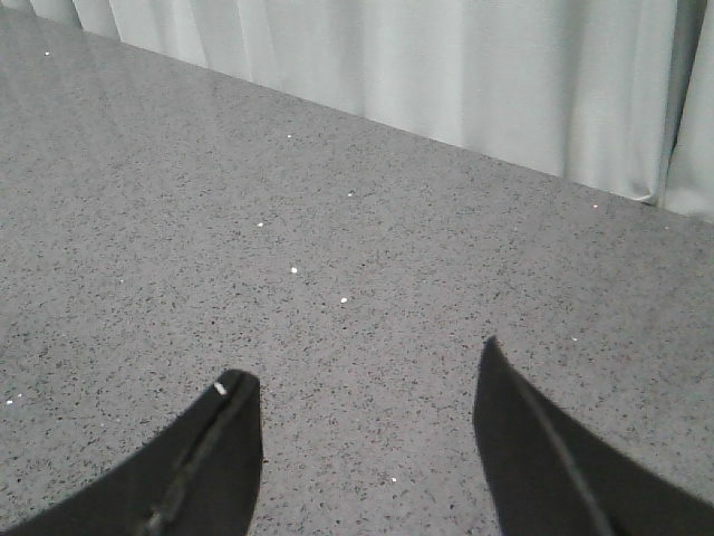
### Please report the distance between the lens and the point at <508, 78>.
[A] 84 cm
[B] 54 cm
B

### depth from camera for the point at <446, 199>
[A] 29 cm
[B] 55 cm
B

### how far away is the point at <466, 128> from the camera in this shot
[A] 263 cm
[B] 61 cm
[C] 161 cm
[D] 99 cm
B

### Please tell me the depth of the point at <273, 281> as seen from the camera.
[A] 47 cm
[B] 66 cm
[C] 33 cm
A

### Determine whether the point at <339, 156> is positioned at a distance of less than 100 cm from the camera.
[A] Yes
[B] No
A

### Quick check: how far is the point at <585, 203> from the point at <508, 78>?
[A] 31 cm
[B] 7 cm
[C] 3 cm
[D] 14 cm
D

